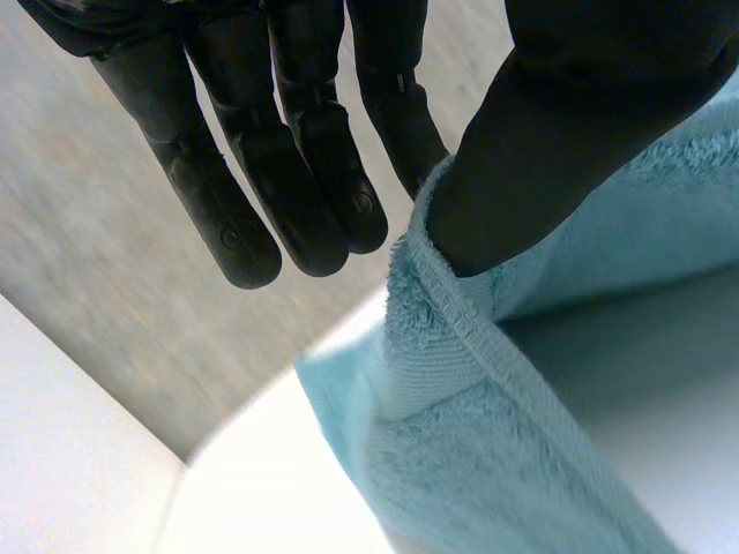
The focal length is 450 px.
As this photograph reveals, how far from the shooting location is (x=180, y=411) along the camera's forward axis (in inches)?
25.43

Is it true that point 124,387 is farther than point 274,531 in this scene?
Yes

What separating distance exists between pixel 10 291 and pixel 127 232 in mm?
161

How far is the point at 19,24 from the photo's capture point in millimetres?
545

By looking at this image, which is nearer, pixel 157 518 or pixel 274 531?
pixel 274 531

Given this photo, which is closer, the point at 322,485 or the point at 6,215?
the point at 322,485

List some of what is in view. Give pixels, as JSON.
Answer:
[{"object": "towel", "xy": [485, 382]}]

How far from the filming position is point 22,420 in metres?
0.447

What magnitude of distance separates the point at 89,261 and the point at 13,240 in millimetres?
90

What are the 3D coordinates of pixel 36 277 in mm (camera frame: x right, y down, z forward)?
(-434, -4, 583)

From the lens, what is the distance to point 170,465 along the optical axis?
1.975ft

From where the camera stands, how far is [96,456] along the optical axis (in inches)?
19.57

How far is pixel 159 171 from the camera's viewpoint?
0.601 metres

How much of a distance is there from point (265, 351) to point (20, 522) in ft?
1.102

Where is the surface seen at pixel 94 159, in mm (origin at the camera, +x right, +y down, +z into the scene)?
(-357, -157, 581)

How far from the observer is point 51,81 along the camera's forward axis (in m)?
0.559

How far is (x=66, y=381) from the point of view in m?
0.548

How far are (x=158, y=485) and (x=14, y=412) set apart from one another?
0.603 ft
